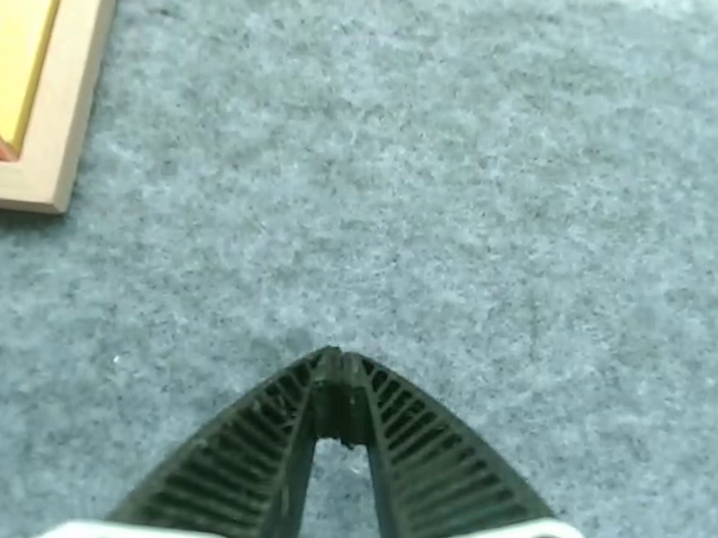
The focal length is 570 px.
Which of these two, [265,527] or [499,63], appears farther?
[499,63]

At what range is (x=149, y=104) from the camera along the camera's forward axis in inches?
6.17

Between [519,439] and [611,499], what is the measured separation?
0.090 ft

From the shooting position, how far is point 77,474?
0.443ft

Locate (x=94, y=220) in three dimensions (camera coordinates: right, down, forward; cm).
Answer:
(-6.8, -1.2, 14.9)

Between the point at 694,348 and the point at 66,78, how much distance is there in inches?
7.15

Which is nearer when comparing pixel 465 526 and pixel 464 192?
pixel 465 526

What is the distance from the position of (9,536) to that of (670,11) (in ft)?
0.77

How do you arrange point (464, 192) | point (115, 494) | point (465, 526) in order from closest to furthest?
point (465, 526)
point (115, 494)
point (464, 192)

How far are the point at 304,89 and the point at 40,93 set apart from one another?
2.64 inches

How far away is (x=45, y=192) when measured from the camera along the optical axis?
140 millimetres

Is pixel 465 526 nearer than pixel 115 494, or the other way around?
pixel 465 526

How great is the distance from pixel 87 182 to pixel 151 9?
0.05 metres

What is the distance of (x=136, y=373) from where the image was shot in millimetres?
141

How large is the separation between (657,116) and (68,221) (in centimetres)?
17.0

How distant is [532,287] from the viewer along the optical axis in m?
0.15

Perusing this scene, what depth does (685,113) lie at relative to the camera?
0.558ft

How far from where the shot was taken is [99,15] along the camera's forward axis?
15.4cm

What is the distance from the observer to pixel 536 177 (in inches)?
6.35

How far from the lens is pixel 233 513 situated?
0.08 m

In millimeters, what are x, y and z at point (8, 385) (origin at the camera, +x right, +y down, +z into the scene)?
(-83, 27, 138)

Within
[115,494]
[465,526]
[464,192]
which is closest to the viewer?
[465,526]

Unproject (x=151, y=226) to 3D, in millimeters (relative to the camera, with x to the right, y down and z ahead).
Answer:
(-54, -11, 149)
